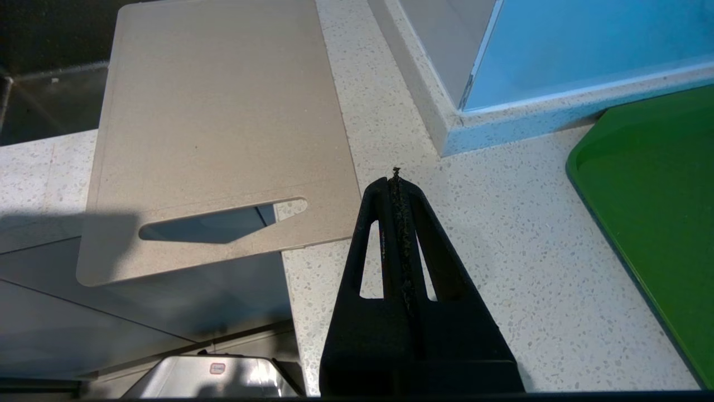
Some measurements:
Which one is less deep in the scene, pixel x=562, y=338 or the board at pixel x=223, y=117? Closer: pixel x=562, y=338
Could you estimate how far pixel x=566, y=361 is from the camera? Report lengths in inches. I'd say 10.8 in.
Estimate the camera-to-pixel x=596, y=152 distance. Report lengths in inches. Close to 13.9 in.
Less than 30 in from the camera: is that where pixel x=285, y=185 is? Yep.
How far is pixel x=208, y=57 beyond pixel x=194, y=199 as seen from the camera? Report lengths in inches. My estimate is 3.5 in.
